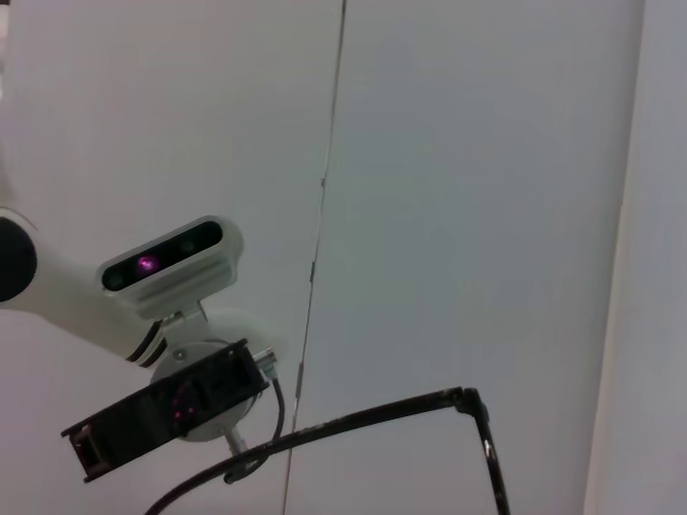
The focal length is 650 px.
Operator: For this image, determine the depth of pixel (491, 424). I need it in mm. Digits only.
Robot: 821
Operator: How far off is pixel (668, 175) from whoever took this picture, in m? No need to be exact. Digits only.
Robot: 0.75
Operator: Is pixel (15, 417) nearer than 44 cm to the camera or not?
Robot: No
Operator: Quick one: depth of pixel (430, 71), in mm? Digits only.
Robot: 791
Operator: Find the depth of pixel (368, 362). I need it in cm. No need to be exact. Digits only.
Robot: 80
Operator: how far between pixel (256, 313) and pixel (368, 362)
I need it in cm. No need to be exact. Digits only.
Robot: 15
